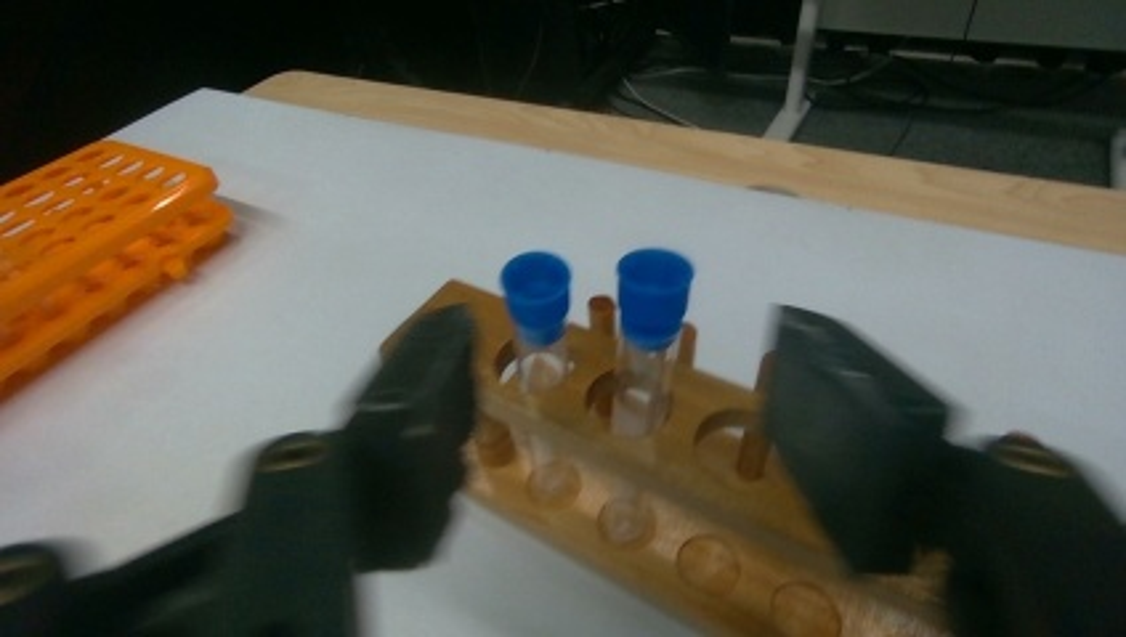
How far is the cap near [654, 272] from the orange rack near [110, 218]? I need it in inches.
13.3
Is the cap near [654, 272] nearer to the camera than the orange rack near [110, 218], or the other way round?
cap
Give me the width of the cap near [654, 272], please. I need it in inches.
0.5
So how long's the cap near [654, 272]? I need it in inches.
0.8
